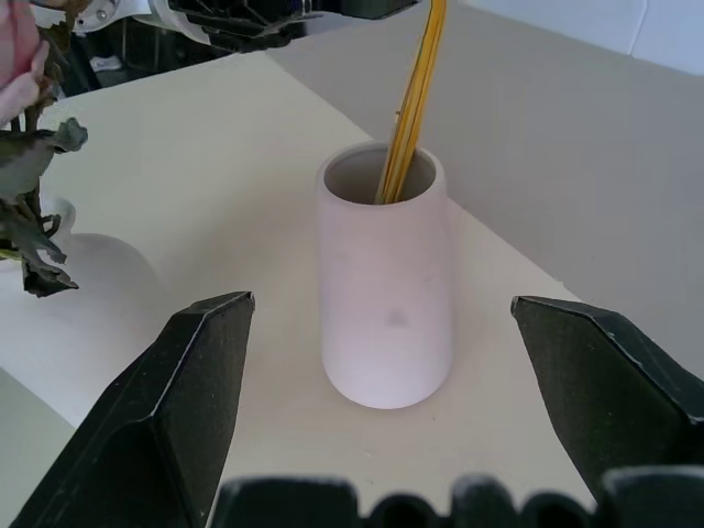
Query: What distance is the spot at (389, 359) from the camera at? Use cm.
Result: Looks like 22.9 cm.
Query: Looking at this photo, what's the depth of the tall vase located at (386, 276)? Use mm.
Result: The tall vase located at (386, 276) sits about 196 mm away.
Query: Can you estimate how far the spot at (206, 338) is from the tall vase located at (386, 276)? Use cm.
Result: Around 13.1 cm.
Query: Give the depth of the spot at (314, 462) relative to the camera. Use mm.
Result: Its depth is about 237 mm.
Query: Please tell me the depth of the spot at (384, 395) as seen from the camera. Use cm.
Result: 24.7 cm or so.
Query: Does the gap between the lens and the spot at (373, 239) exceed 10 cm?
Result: yep
